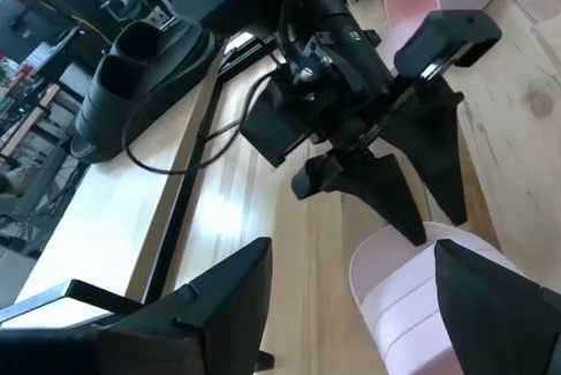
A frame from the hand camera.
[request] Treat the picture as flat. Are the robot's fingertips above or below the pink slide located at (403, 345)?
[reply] Above
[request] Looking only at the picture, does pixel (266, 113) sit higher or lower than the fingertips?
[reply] Higher
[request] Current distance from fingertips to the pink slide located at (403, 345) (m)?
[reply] Roughly 0.120 meters
